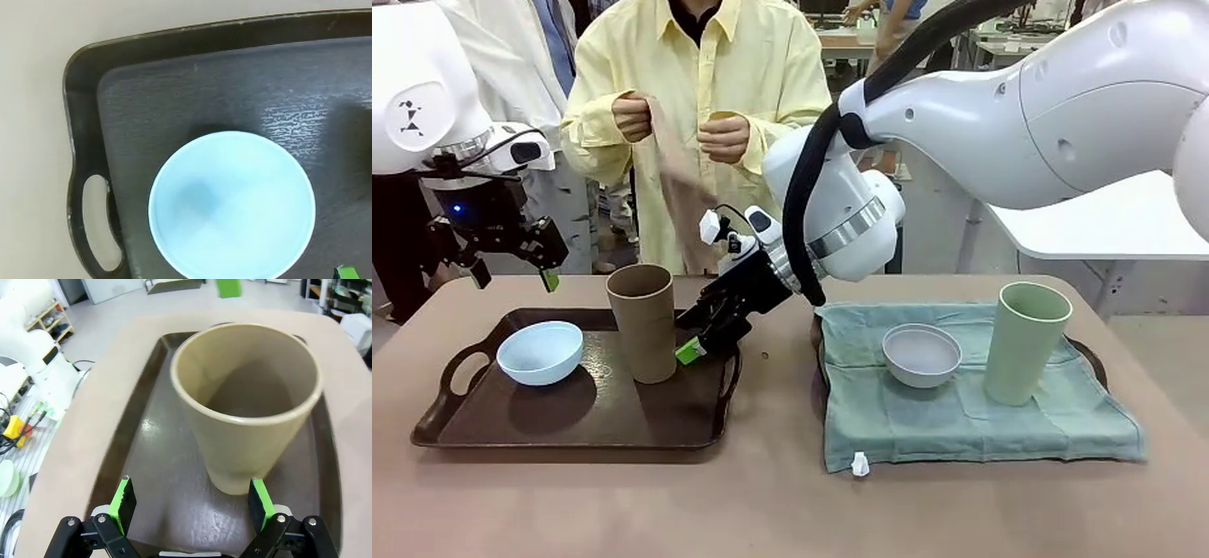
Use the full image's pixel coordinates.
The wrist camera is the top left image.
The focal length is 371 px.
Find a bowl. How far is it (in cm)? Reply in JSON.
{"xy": [232, 209], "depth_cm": 28.4}
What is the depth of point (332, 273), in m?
0.313
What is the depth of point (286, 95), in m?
0.288
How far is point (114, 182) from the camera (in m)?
0.303
